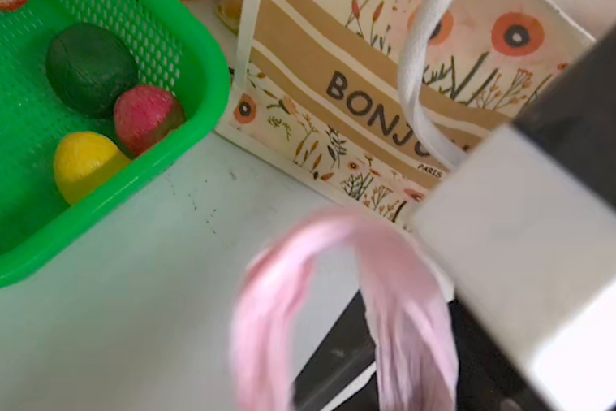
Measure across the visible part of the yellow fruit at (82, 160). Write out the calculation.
Actual size ≈ 4.9 cm
Edges: (56, 181), (111, 140)
Size in the image = √((111 − 56)² + (181 − 140)²) = 69 px
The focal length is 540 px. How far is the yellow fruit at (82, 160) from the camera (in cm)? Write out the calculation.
Depth = focal length × actual size ÷ size in the image = 540 × 4.9 ÷ 69 = 38.3 cm
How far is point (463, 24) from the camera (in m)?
0.33
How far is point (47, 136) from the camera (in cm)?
45.0
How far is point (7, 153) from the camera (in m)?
0.43
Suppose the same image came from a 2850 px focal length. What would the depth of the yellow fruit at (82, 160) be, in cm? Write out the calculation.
Depth = focal length × actual size ÷ size in the image = 2850 × 4.9 ÷ 69 = 202.4 cm
